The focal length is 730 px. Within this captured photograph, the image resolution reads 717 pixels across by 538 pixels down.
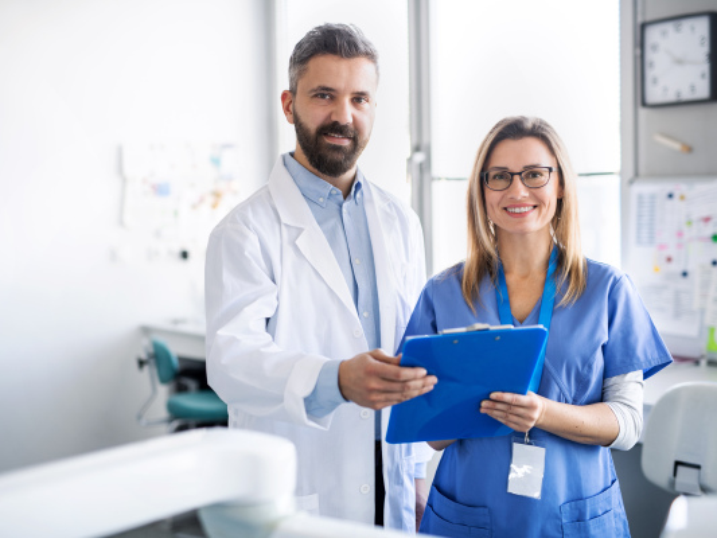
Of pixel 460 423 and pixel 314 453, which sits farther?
pixel 314 453

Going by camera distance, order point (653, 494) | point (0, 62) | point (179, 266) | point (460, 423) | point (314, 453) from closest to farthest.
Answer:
point (460, 423) → point (314, 453) → point (653, 494) → point (0, 62) → point (179, 266)

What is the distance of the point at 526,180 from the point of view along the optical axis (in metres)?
1.53

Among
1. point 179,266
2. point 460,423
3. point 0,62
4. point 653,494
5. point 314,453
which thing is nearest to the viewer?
point 460,423

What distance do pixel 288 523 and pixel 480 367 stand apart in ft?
2.53

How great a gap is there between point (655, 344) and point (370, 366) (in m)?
0.61

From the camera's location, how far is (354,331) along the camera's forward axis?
1690mm

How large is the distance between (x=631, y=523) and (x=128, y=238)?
2.90m

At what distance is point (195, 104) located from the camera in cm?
435

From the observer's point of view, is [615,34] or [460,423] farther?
[615,34]

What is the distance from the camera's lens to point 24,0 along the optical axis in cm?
372

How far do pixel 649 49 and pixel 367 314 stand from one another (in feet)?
5.70

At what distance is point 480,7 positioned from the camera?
3.55 meters

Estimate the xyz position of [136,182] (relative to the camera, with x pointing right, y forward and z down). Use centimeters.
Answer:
(-123, 409, -48)

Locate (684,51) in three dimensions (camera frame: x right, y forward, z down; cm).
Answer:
(118, 264, -79)

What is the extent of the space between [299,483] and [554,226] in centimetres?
81

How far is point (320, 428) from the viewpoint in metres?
1.52

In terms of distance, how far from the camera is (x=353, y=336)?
169cm

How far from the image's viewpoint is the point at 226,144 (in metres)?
4.48

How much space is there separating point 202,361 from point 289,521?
3701 mm

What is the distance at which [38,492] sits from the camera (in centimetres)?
44

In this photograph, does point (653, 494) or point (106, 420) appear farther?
point (106, 420)

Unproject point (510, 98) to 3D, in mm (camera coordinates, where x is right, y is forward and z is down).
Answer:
(715, 3433, -801)
